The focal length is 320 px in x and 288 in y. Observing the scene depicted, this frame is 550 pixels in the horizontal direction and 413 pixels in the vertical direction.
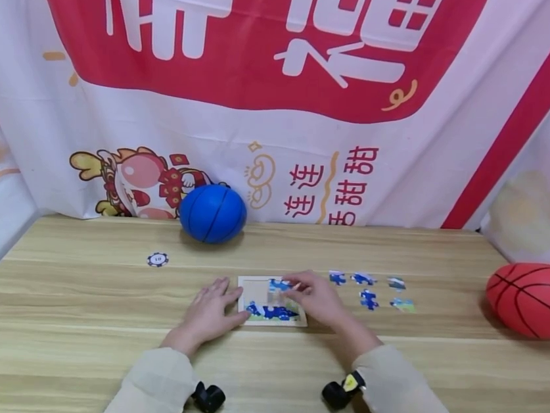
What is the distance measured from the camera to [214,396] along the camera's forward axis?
1.215ft

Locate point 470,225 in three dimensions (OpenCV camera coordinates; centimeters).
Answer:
(45.8, 5.2, 80.0)

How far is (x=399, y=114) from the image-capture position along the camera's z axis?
2.021ft

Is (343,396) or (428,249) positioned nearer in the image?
(343,396)

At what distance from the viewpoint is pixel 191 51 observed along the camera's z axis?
1.626ft

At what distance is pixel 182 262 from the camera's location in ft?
1.935

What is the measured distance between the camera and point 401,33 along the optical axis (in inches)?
20.35

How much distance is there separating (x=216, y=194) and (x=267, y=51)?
0.909 feet

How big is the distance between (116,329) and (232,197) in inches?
12.42

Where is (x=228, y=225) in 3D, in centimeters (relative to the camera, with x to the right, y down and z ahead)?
(-8.9, 4.1, 59.2)

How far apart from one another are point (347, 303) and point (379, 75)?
16.99 inches

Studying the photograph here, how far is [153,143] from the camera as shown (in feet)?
1.961

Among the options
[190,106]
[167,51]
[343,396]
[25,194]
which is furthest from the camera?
[25,194]

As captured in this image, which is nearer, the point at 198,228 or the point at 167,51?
the point at 167,51

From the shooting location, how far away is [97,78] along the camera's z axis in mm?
509

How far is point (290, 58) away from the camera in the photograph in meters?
0.535

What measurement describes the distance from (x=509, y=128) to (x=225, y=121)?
530 millimetres

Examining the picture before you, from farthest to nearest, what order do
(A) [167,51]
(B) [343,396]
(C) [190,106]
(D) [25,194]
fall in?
(D) [25,194]
(C) [190,106]
(A) [167,51]
(B) [343,396]

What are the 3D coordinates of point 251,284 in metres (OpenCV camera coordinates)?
(-0.042, 0.154, 0.555)

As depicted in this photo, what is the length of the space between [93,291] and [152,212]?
23.6cm

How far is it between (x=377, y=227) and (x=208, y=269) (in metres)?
0.418

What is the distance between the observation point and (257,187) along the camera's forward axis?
0.687m

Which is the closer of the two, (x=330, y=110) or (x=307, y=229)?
(x=330, y=110)
